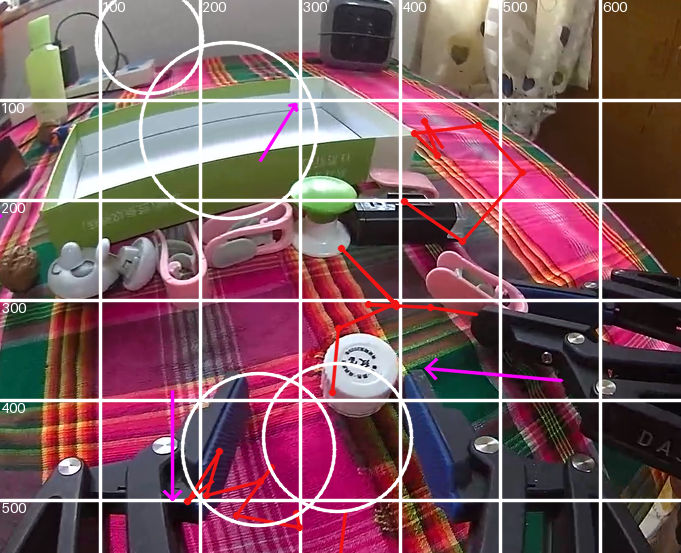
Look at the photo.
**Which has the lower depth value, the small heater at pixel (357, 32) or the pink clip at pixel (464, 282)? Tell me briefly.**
the pink clip

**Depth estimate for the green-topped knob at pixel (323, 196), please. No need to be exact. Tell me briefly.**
Close to 163 millimeters.

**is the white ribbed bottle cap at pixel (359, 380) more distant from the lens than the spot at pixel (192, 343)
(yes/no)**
No.

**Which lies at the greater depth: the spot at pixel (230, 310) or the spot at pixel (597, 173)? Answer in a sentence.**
The spot at pixel (597, 173) lies farther out.

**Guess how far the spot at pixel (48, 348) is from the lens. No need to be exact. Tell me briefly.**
Maybe 116 millimeters.

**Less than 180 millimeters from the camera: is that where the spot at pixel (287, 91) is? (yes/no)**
No.

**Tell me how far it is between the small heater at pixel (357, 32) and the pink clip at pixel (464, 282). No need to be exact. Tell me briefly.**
approx 477 millimeters

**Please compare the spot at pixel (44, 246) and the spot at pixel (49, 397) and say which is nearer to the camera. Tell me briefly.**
The spot at pixel (49, 397).

